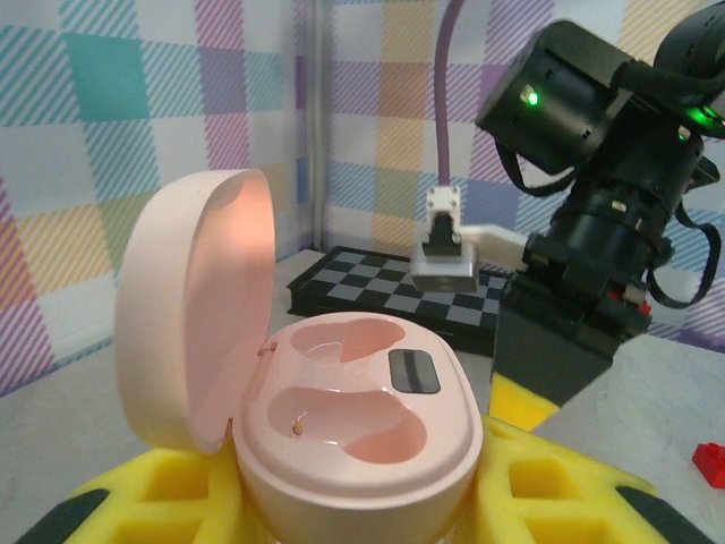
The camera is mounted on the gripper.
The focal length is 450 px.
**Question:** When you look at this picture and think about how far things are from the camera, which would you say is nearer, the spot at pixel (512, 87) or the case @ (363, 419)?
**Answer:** The case @ (363, 419), by the look of it.

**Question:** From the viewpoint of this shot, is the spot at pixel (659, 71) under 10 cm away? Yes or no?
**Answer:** no

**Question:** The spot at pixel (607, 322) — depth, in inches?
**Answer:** Roughly 8.5 in from the viewpoint.

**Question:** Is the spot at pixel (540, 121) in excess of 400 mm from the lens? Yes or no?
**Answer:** no

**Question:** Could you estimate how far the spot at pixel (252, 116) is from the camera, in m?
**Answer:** 0.708 m from the camera.

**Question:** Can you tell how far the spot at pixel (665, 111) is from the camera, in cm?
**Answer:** About 24.5 cm.

